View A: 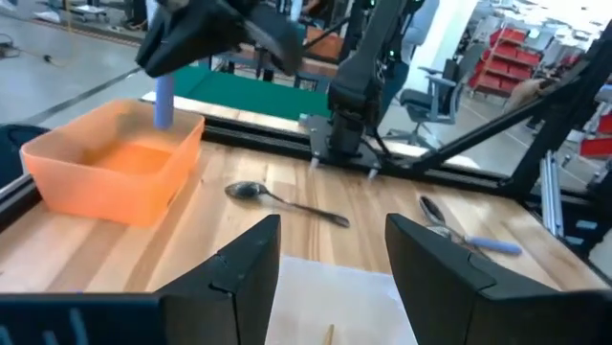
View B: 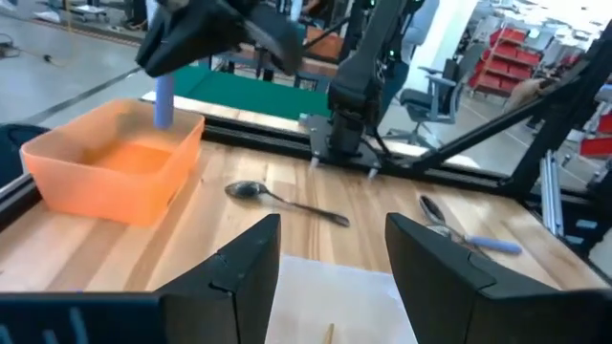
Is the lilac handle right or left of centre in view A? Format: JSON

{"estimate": "right"}

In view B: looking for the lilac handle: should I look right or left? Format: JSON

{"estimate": "right"}

